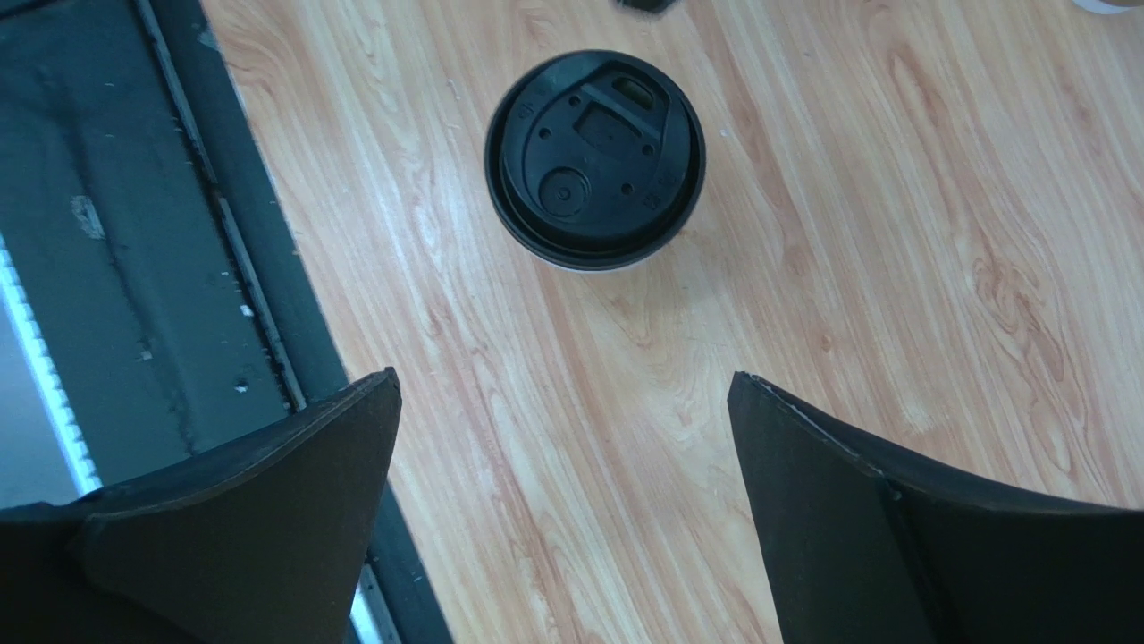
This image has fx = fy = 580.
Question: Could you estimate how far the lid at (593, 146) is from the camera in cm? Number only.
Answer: 22.1

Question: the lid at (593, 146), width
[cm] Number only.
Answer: 8.7

